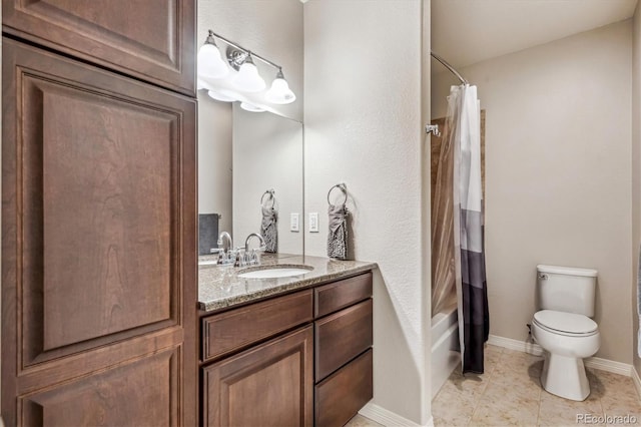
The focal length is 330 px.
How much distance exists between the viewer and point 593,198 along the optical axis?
2.46 metres

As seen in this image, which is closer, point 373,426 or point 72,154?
point 72,154

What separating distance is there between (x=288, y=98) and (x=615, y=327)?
2823 millimetres

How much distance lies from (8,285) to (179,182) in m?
0.43

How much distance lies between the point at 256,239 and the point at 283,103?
865 millimetres

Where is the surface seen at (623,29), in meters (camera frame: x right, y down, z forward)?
(2.16, -1.31, 2.34)

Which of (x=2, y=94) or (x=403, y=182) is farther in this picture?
(x=403, y=182)

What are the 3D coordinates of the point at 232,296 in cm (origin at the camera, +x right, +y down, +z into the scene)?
(-29, 27, 109)

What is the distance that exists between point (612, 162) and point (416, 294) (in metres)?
1.92

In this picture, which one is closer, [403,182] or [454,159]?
[403,182]

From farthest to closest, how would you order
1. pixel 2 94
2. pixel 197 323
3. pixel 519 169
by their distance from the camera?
pixel 519 169, pixel 197 323, pixel 2 94

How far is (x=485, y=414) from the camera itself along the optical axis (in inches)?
75.2

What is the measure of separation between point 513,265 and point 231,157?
2.45 metres

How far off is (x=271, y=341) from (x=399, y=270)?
839mm

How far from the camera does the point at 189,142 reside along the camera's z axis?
3.24ft

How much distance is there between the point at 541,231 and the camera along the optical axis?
2666 millimetres

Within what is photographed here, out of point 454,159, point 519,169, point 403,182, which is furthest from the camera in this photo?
point 519,169

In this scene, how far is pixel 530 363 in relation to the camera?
2539 mm

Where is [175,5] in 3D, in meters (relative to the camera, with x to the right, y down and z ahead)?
(-0.42, -0.60, 0.95)

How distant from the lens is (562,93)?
2574mm

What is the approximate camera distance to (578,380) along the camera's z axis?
2.05 m

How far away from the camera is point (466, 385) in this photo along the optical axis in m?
2.22

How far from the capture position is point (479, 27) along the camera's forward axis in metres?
2.43
